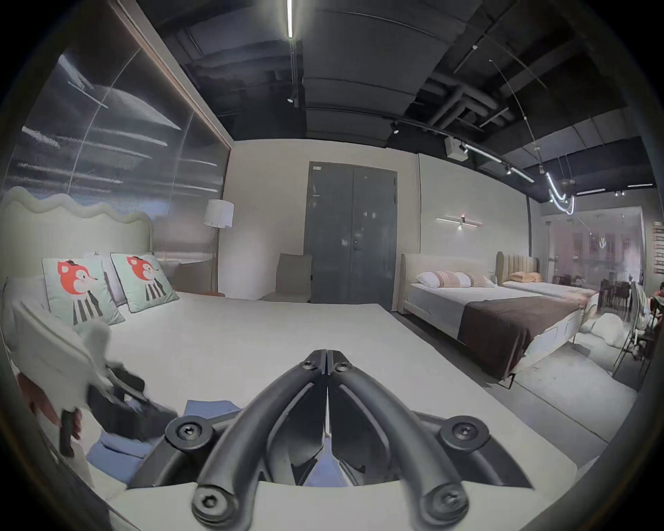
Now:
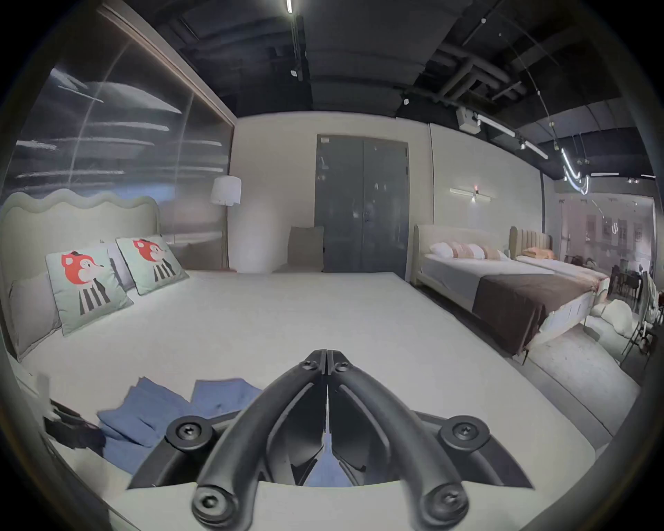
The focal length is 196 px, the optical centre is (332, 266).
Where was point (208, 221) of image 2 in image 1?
[200, 241]
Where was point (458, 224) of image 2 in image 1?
[444, 252]
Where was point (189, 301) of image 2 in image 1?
[179, 323]
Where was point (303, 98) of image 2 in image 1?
[298, 125]
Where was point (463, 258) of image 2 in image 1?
[449, 286]
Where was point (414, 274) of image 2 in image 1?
[401, 303]
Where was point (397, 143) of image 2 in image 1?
[386, 172]
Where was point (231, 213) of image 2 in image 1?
[222, 235]
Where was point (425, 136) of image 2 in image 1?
[414, 165]
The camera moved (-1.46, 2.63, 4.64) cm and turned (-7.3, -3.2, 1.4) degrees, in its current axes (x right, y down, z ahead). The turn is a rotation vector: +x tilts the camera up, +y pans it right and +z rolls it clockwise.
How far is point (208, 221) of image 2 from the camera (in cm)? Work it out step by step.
In image 1: (200, 241)
Lens distortion: too large to triangulate
Depth by eye ≈ 222.6 cm
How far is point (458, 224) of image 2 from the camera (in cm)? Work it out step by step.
In image 1: (444, 252)
Lens distortion: too large to triangulate
Depth by eye ≈ 286.2 cm
